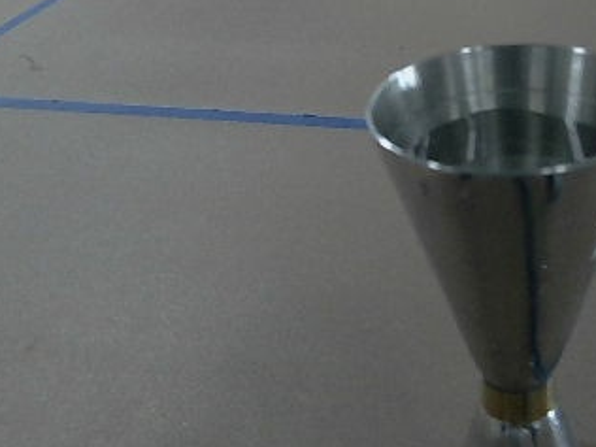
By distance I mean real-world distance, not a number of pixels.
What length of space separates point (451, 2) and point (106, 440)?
336 millimetres

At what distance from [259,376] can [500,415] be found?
11.0 centimetres

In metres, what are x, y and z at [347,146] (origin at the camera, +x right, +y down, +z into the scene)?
(0.021, -0.033, 0.376)

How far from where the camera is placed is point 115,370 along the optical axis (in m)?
0.282

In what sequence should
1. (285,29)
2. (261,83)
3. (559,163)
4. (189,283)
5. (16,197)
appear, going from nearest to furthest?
1. (559,163)
2. (189,283)
3. (16,197)
4. (261,83)
5. (285,29)

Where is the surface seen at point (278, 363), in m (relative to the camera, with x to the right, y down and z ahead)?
(-0.006, 0.042, 0.272)

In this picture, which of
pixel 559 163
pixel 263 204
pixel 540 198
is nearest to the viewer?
pixel 540 198

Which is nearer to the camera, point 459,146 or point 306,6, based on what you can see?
point 459,146

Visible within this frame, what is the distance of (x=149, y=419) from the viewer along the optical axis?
26.1 centimetres

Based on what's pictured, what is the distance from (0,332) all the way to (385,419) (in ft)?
0.457

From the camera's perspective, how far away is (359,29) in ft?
1.588

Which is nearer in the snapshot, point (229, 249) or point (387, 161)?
point (387, 161)

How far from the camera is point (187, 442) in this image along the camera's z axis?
0.251 metres

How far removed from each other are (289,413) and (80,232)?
138 millimetres

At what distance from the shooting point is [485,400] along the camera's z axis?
0.570ft

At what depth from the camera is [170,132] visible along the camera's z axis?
41.2cm

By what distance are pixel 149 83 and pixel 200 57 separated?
0.116ft

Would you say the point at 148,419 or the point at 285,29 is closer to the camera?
the point at 148,419

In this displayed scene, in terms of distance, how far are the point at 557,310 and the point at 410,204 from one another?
33 millimetres

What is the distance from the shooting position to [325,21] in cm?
50.2

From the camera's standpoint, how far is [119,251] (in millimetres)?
337

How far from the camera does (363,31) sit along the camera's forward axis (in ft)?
1.576

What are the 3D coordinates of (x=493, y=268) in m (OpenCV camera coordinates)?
(0.031, 0.007, 0.137)
